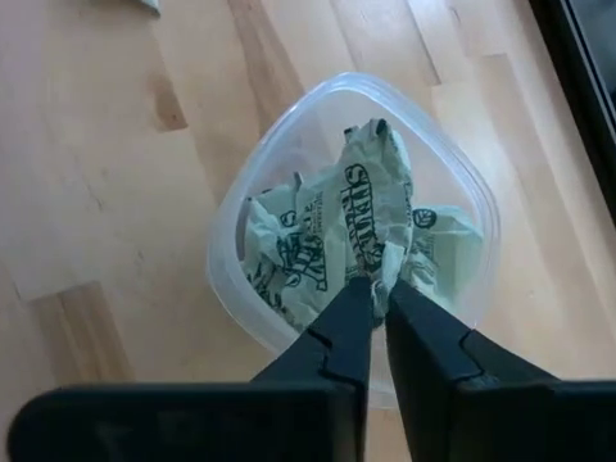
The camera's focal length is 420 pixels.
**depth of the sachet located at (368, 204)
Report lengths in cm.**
approx. 11.0 cm

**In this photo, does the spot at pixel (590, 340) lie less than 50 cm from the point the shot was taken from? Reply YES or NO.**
YES

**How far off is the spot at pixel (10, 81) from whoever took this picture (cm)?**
approx. 13.7 cm

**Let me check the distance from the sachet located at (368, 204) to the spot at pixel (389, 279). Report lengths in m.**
approx. 0.021 m

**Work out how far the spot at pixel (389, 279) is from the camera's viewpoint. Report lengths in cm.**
approx. 10.3 cm

